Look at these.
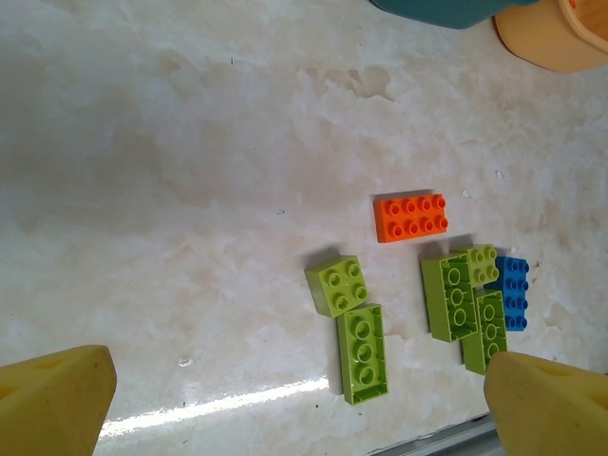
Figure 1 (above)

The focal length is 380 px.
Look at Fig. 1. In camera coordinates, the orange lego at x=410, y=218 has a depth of 0.285 metres.
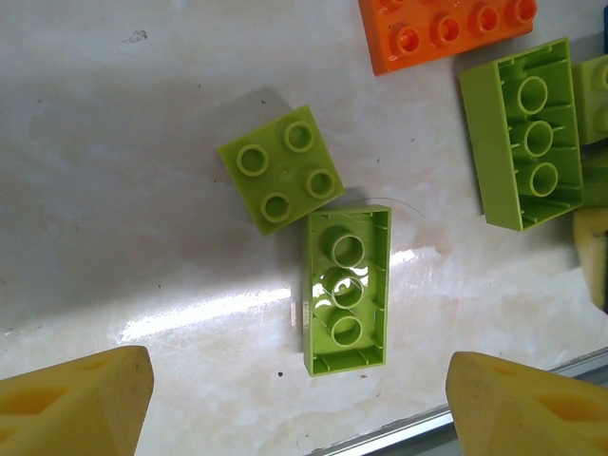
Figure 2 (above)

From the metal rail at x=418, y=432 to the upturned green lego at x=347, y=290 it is 0.093 metres.
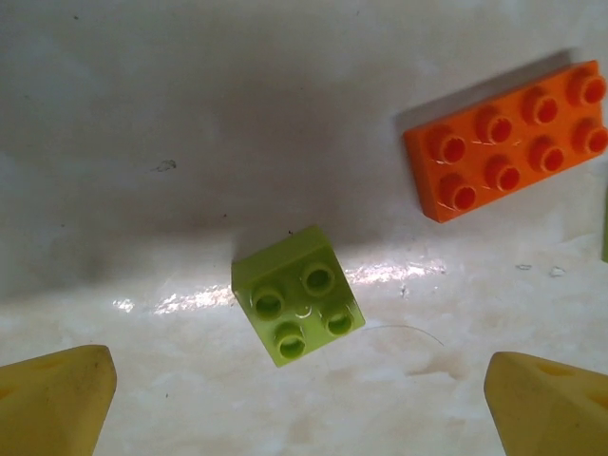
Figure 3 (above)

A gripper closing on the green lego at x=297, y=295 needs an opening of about 0.031 metres.
